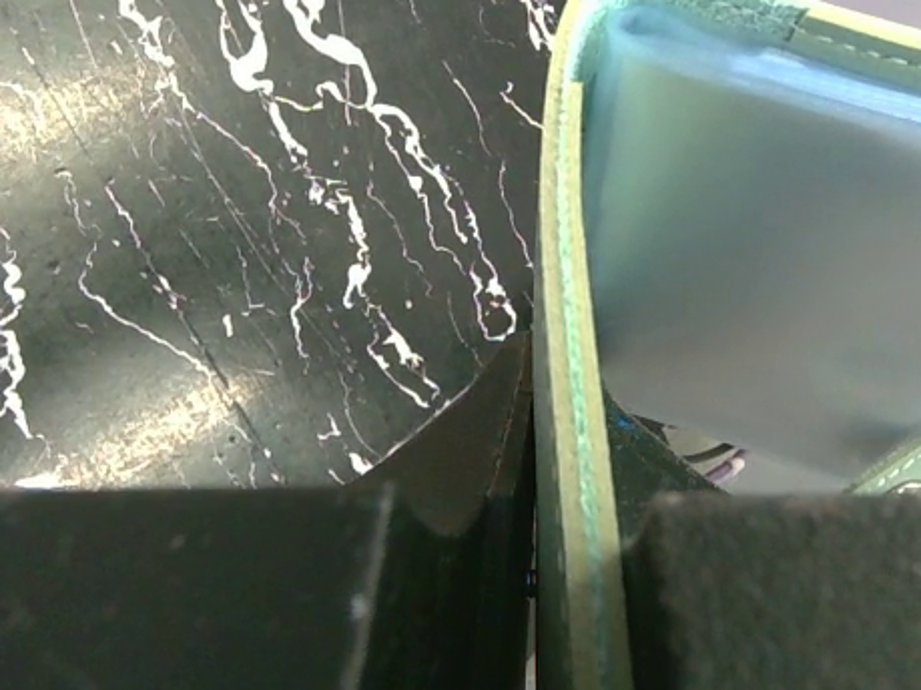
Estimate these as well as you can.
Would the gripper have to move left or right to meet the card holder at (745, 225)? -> right
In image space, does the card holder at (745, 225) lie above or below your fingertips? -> above
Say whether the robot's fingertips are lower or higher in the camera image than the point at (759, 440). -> higher
